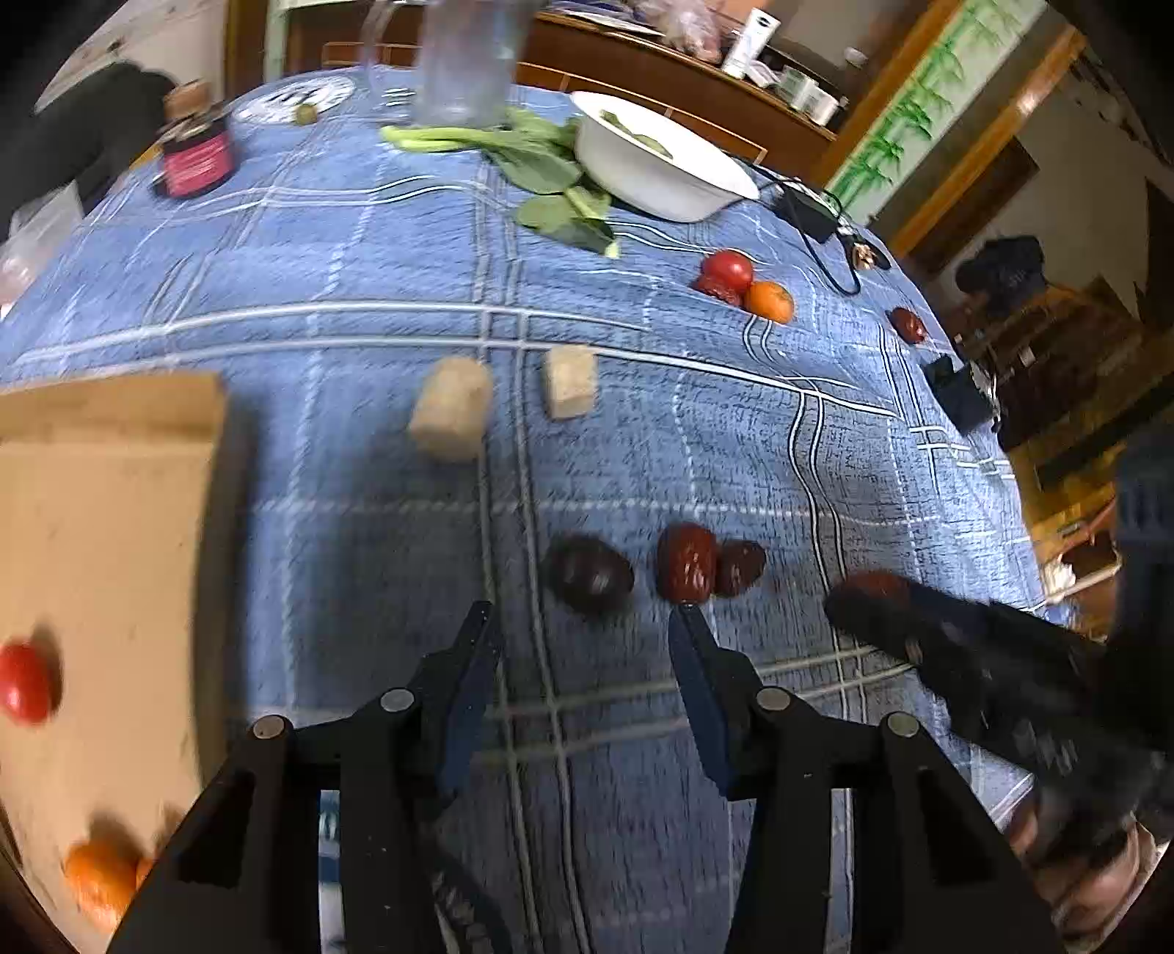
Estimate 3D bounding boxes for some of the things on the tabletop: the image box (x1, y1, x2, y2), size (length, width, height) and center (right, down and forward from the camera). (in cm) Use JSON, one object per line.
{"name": "beige cube", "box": [408, 357, 492, 462], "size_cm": [2.9, 2.5, 2.3], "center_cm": [-4.7, -2.2, 15.1]}
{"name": "dark brown date", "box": [545, 534, 634, 616], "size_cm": [2.9, 2.1, 1.5], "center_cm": [-0.1, 3.3, 14.5]}
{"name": "dark brown date", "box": [657, 523, 718, 603], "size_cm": [2.8, 1.9, 1.5], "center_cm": [3.4, 3.2, 15.8]}
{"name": "beige cube", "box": [544, 345, 597, 420], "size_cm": [2.2, 1.7, 2.5], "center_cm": [-0.9, -3.4, 17.0]}

